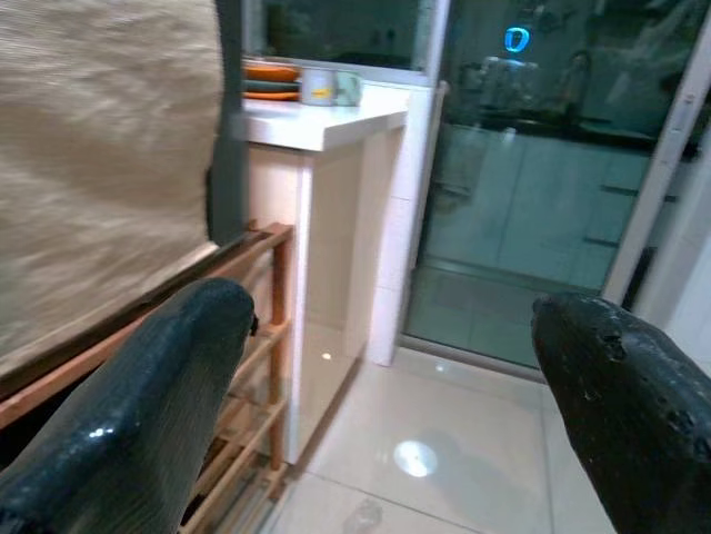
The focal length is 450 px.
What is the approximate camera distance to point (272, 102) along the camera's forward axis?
91.7 centimetres

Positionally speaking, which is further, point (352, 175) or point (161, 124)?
point (352, 175)

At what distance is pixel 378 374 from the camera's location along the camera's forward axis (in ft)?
4.190

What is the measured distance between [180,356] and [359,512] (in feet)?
3.208

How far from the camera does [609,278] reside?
117.9 centimetres

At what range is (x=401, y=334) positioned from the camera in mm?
1442

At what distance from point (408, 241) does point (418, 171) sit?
0.185 metres

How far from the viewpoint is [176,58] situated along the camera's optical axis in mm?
395

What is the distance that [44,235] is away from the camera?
0.324 m

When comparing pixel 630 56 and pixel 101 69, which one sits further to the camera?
pixel 630 56

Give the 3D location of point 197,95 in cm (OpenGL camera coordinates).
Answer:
(-15.4, 16.2, -43.2)

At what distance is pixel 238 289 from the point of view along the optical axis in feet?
0.299

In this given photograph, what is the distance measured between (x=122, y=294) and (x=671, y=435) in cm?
42.9

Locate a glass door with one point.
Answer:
(534,200)

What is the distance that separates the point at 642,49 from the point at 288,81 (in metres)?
0.817

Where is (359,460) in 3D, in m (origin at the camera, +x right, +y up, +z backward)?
(0.009, -0.450, -1.013)

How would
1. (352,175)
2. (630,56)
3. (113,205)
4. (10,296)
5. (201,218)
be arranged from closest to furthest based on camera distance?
(10,296) < (113,205) < (201,218) < (352,175) < (630,56)

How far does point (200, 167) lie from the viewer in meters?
0.478
